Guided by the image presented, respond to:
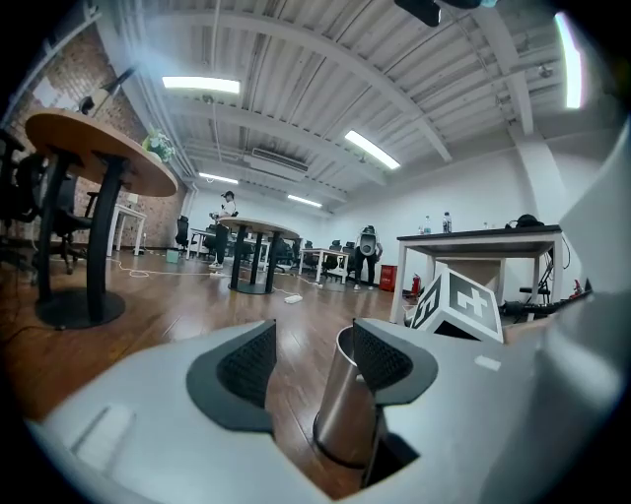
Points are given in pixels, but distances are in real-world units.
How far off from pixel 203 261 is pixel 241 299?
297.8 centimetres

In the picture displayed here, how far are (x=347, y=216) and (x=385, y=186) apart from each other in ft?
5.623

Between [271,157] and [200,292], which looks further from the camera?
[271,157]

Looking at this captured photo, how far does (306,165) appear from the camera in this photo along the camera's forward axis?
355.2cm

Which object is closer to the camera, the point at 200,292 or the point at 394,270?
the point at 200,292

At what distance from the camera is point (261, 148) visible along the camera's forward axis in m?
3.209

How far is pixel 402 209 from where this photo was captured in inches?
125.68

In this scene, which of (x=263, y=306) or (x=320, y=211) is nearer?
(x=263, y=306)

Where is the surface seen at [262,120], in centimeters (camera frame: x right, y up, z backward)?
(-97.6, 241.5, -218.7)

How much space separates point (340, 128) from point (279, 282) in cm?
318.7

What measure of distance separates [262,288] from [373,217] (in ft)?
11.654

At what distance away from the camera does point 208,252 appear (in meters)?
4.516

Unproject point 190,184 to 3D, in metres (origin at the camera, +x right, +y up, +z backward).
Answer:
(-4.167, 2.164, -3.902)

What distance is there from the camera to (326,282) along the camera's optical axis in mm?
3453

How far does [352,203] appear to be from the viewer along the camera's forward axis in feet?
16.195

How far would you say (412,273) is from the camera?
2.817 meters

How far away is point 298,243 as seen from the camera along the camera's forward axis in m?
6.156
